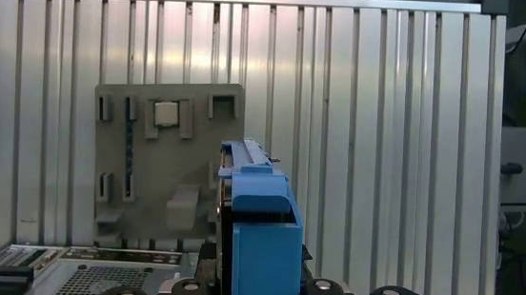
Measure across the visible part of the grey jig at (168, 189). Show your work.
True size ~ 23.6 cm
Edges: (168, 249), (170, 84)
Size in the image = sqrt((170 - 168)**2 + (249 - 84)**2) = 165 px
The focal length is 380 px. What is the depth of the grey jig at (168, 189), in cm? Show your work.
Depth = focal length * true size / size in the image = 380 * 23.6 / 165 = 54.4 cm
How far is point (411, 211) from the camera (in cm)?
54.3
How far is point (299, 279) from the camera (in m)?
0.11
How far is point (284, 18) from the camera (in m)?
0.54
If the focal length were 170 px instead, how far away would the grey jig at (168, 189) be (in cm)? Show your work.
Depth = focal length * true size / size in the image = 170 * 23.6 / 165 = 24.3 cm
